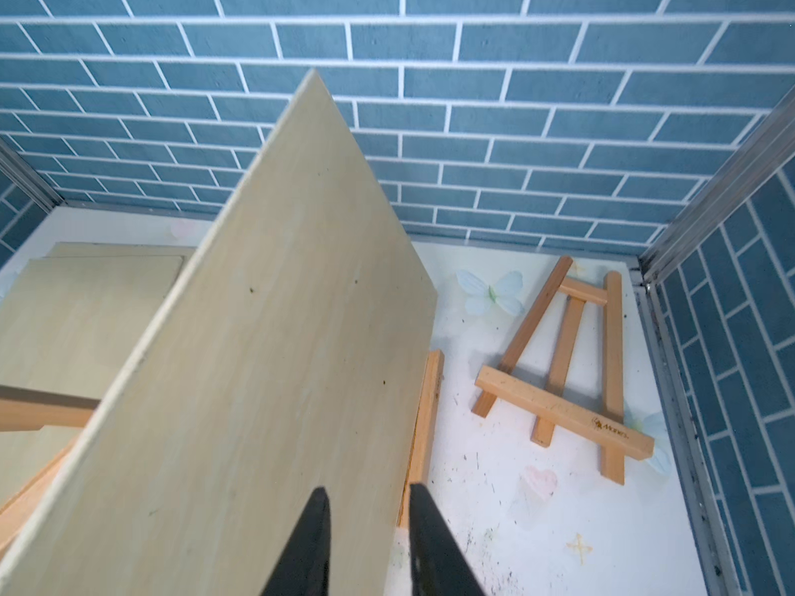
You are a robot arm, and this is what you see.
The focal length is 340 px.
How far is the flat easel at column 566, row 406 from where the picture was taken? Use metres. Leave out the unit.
0.402

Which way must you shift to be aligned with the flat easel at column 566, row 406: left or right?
right

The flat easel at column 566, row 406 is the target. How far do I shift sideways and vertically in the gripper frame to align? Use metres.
right: 0.245, down: 0.191

